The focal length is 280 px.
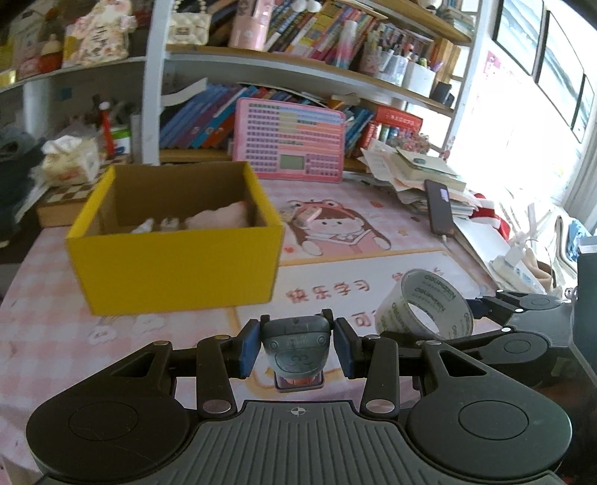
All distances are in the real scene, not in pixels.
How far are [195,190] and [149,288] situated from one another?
214 millimetres

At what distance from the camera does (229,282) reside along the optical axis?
31.6 centimetres

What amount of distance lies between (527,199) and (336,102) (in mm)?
1633

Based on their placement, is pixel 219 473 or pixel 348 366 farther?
pixel 348 366

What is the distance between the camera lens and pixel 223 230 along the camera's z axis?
0.270 m

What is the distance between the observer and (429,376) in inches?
2.91

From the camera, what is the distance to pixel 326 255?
0.477 m

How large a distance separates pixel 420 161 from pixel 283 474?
82.3 cm

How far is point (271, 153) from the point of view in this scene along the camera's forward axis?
0.688m

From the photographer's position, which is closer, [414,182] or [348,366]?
[348,366]

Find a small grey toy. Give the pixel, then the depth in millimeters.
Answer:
(296, 344), 128 millimeters

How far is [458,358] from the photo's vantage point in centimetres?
7.8

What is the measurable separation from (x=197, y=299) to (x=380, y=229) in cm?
43.1

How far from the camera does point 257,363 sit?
11.32 inches

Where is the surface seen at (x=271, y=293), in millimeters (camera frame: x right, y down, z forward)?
(-36, 45, 353)

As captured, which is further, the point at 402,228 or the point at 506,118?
the point at 506,118

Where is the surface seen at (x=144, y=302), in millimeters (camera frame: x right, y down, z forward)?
(-182, 53, 290)

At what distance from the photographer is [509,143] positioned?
1.286m
